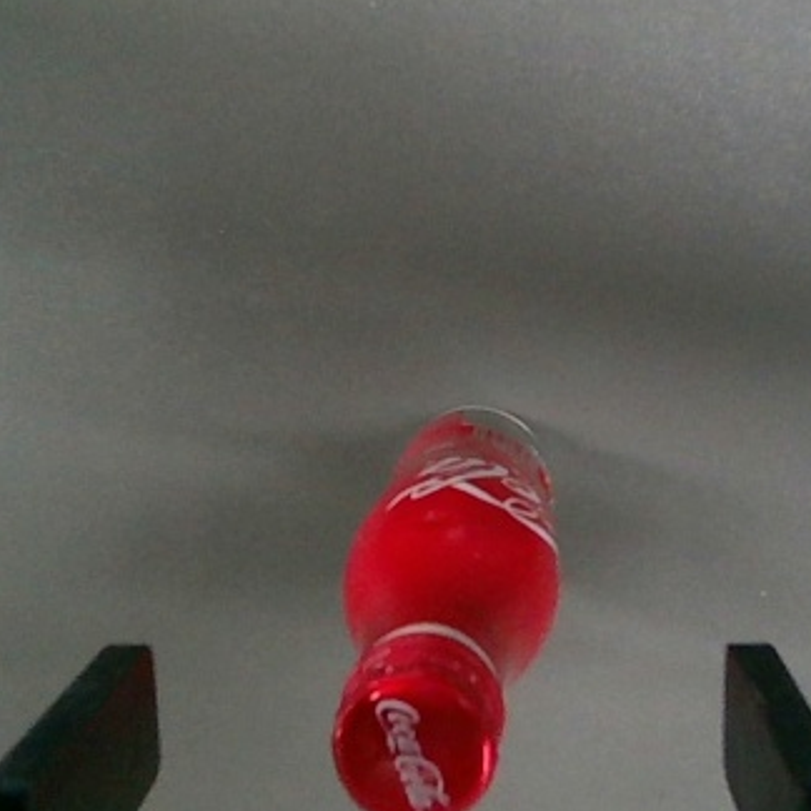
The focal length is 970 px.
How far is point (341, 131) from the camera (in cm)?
32.7
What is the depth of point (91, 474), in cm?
34.0
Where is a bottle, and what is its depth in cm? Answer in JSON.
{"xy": [454, 581], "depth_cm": 19.4}
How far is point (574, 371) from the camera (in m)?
0.332
